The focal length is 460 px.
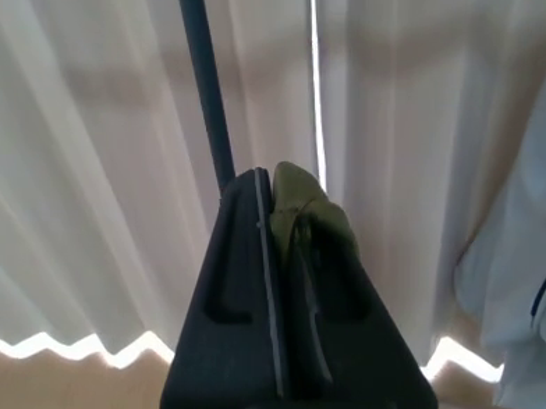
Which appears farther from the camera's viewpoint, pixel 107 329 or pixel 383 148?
pixel 107 329

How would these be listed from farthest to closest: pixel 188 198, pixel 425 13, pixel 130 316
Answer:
pixel 130 316 > pixel 188 198 > pixel 425 13

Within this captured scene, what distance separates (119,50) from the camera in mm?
590

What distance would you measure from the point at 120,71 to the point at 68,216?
346 millimetres

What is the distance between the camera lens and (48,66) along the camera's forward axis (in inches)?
23.95

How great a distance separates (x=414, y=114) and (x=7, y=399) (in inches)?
50.17

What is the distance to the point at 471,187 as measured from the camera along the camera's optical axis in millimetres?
729

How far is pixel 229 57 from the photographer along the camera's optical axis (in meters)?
0.594

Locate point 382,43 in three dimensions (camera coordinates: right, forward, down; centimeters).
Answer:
(13.2, 56.1, -19.7)

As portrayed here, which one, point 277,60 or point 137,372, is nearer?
point 277,60

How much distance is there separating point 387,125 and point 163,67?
32.1 centimetres

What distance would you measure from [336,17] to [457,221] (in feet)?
1.360

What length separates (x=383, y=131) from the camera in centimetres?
64.9

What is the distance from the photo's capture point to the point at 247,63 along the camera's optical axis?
59.5cm

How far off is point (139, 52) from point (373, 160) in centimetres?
36.8

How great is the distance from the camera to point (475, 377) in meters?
1.126

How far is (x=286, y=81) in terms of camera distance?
60.4 cm

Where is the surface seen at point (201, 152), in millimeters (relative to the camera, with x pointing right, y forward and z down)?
(-116, 711, -84)

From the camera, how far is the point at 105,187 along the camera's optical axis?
771mm

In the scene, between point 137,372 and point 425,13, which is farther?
point 137,372

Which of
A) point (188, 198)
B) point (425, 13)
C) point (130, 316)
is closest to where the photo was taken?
point (425, 13)

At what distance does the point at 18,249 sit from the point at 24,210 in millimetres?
147

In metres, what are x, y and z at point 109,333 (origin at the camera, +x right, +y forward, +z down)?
(-0.436, 1.160, 0.342)
